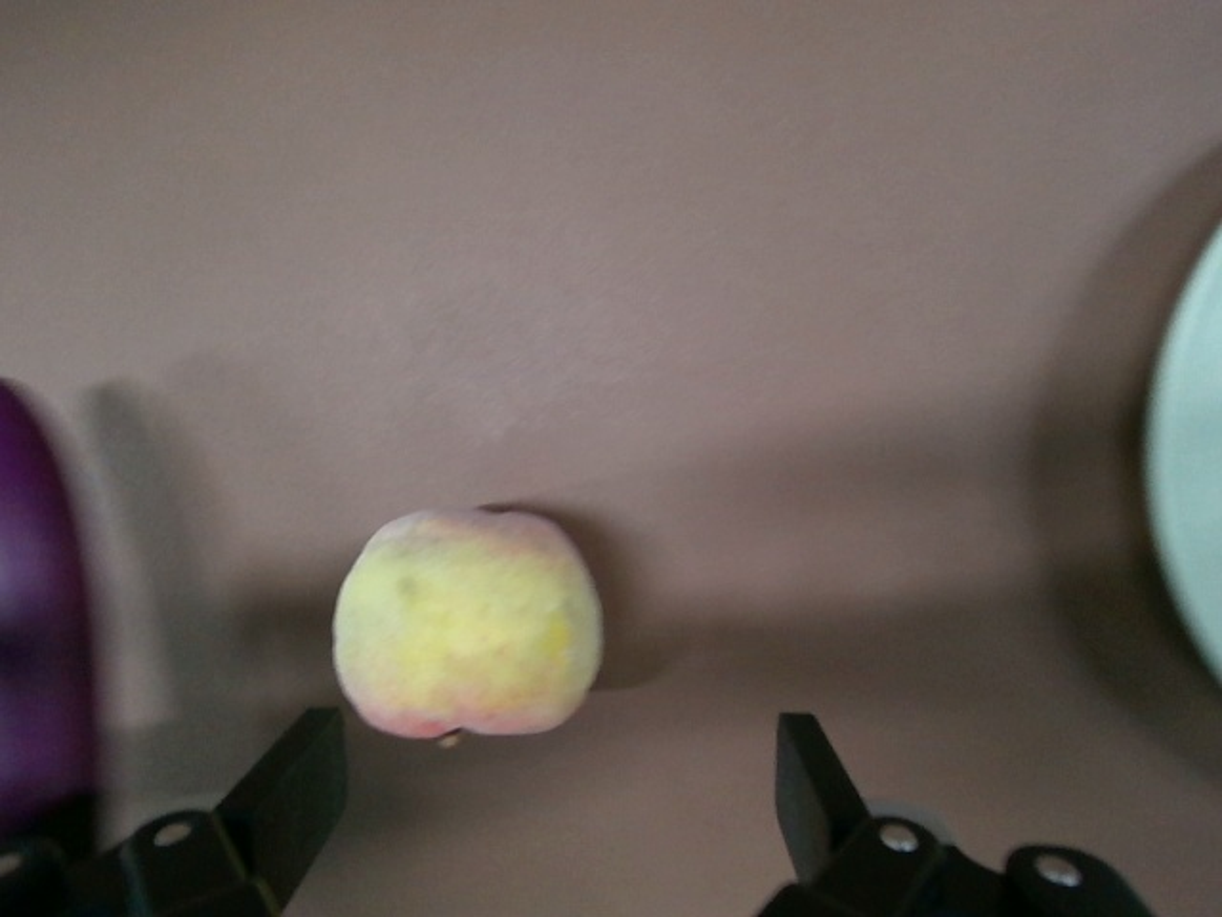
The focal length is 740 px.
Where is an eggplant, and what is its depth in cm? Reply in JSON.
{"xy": [35, 612], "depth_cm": 20.3}
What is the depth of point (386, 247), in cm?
26.6
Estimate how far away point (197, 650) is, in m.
0.29
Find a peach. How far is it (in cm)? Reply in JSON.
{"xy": [468, 619], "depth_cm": 19.4}
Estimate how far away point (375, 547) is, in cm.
20.5
